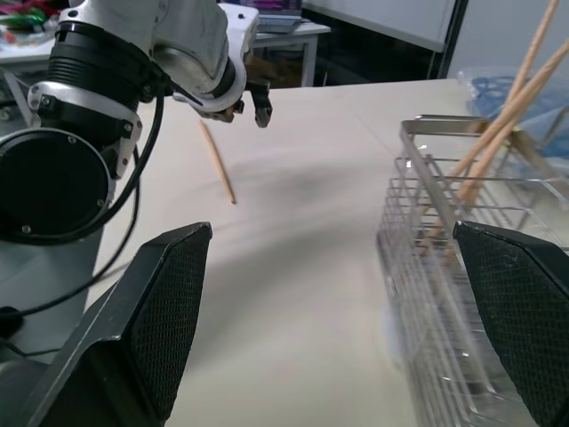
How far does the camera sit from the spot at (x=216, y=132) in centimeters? 56.8 centimetres
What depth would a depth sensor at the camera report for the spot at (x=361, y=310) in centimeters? 30.8 centimetres
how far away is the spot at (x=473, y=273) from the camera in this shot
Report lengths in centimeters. 9.3 centimetres
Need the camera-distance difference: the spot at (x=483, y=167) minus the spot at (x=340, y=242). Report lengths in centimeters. -10.5 centimetres
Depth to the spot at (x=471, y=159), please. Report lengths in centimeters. 27.1 centimetres
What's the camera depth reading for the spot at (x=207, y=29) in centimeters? 26.4 centimetres
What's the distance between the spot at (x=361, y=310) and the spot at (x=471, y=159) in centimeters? 15.3 centimetres
